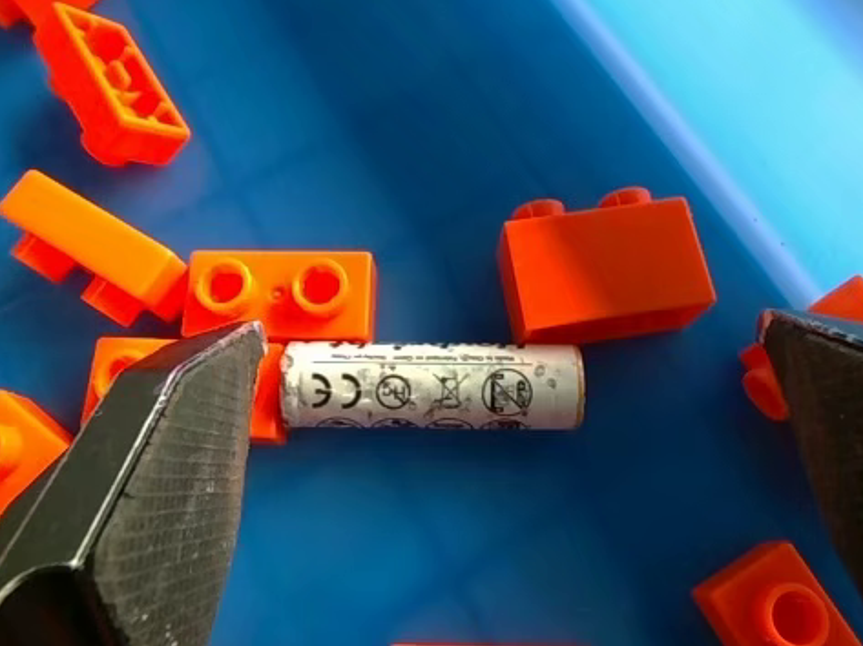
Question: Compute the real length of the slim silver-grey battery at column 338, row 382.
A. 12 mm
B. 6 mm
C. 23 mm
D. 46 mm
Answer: D

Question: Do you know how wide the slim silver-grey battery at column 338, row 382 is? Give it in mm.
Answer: 13 mm.

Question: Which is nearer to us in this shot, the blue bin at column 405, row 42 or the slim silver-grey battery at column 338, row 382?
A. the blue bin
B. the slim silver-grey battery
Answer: B

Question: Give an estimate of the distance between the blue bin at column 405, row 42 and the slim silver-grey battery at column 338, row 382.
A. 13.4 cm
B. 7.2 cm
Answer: B

